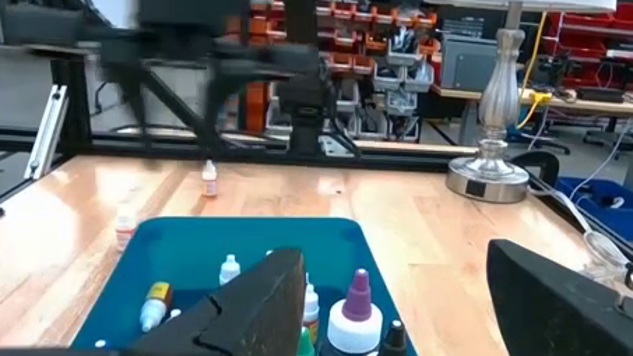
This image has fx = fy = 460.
distance from camera to the small bottle located at (154, 309): 35 cm.
lateral move to align with the small bottle located at (154, 309): Left 16 cm.
fingers-to-small bottle located at (154, 309) vertical offset, tool frame: Down 16 cm.
